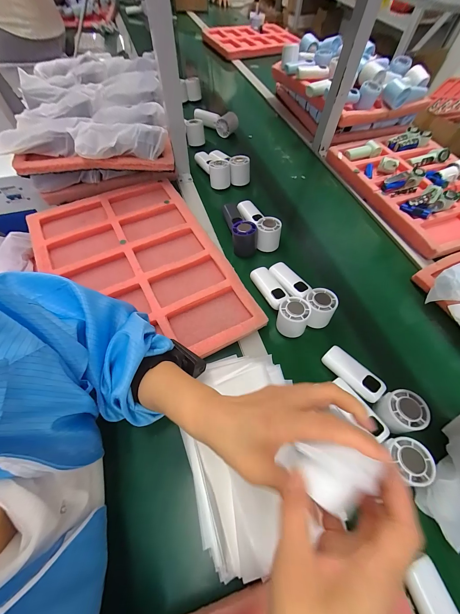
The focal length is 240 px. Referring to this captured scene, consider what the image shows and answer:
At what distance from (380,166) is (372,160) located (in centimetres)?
3.1

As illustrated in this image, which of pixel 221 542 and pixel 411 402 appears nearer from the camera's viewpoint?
pixel 221 542

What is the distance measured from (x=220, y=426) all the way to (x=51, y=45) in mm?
1396

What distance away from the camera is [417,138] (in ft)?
2.163

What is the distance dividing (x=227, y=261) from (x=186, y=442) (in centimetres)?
32.6

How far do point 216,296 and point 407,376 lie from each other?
38.1 cm

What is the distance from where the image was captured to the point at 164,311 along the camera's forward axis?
0.429 metres

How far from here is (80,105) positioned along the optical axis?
1.705 feet

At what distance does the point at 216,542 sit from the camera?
0.285 metres

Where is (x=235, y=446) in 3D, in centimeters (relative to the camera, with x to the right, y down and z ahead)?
(0.5, 12.4, 21.1)

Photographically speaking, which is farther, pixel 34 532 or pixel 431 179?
pixel 431 179

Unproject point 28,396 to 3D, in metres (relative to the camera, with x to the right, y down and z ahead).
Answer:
(-0.171, 0.076, 0.201)

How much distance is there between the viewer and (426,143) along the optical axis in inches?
26.14

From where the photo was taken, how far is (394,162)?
0.616 metres

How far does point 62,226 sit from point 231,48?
4.021 feet

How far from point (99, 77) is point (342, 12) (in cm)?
216.6

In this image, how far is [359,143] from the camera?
2.219ft

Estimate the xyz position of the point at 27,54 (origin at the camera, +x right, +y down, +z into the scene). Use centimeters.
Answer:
(-73.5, -91.7, 86.0)

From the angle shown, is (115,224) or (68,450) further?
(115,224)

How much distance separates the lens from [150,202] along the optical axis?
1.878 ft

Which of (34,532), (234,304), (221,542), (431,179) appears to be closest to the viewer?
(34,532)

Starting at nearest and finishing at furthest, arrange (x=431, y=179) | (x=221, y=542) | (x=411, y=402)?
(x=221, y=542) → (x=411, y=402) → (x=431, y=179)

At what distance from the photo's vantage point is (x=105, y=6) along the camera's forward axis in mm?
1322
